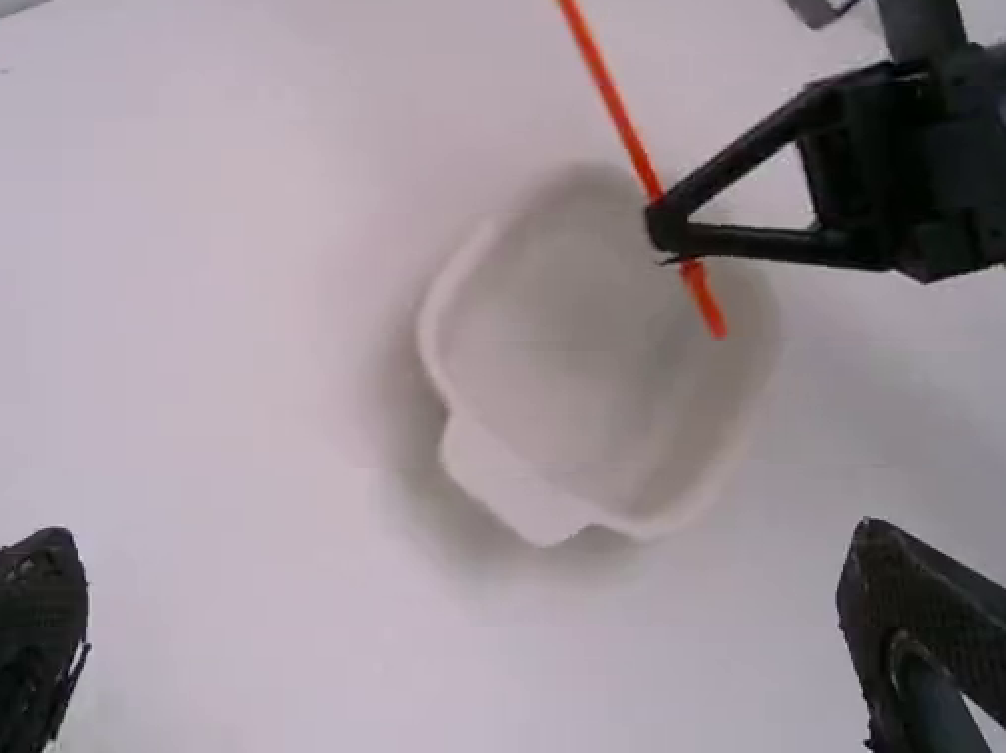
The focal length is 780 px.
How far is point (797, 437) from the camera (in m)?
0.41
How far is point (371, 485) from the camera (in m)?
0.31
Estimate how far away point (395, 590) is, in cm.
28.6
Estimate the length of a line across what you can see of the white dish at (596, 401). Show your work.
Real span ≈ 14.8 cm
Edges: (450, 264), (729, 471)
Span in the image = sqrt((729 - 450)^2 + (471 - 264)^2) = 347 px
